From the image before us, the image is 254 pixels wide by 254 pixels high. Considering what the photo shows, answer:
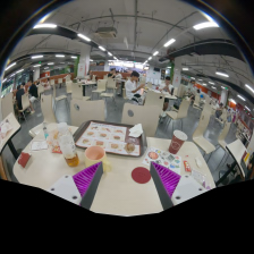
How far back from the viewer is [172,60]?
17.244ft

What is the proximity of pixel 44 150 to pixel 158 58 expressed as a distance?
860.6 cm

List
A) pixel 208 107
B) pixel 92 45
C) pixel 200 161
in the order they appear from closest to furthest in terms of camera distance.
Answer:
pixel 200 161 < pixel 208 107 < pixel 92 45

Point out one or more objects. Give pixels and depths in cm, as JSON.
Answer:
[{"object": "pale counter", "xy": [113, 190], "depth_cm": 31.7}, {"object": "cup", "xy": [177, 141], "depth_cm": 47.8}, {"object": "tray", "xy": [109, 137], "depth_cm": 58.8}, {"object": "dark red disc", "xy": [141, 175], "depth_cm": 39.6}, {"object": "bottle", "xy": [69, 148], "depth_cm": 32.7}]

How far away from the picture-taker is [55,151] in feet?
1.375

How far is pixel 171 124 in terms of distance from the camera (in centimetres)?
278.5

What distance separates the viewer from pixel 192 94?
204.43 inches

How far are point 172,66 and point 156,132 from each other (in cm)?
590.2

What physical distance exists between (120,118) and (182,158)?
88.99 inches

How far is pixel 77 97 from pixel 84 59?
5.655 metres

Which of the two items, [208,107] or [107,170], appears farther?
[208,107]

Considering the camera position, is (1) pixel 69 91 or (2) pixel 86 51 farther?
(2) pixel 86 51

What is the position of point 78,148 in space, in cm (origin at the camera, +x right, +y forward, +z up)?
(-26.3, 48.7, -11.6)

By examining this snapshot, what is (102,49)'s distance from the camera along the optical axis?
4.723 meters

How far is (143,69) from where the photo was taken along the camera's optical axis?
6920mm

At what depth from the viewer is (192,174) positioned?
1.282 ft

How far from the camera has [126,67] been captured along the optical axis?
270.09 inches

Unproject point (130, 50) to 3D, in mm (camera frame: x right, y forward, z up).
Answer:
(288, 5827, 5754)
